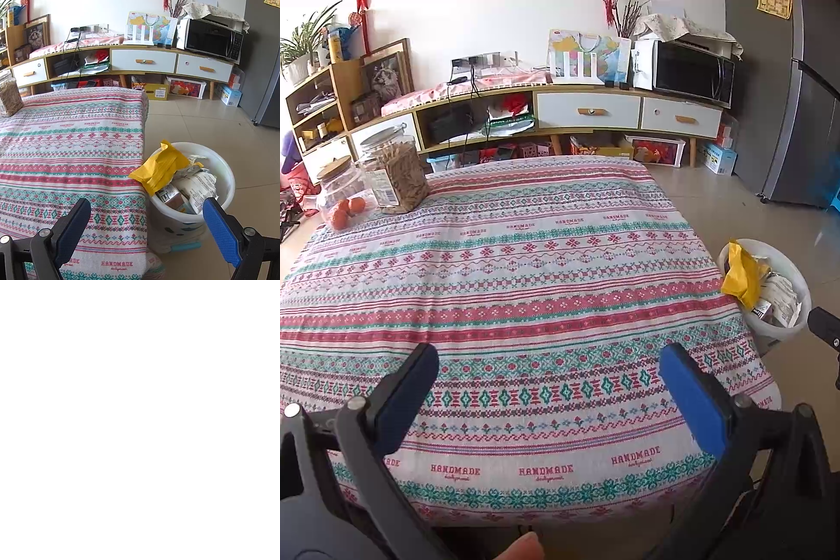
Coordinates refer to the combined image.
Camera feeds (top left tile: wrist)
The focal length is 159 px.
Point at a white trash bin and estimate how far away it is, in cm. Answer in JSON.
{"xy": [198, 179], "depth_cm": 29.3}
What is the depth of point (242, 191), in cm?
63.6
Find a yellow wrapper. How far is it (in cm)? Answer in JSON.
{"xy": [158, 171], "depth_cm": 27.0}
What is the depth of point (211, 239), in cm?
48.3
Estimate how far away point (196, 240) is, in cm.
37.1
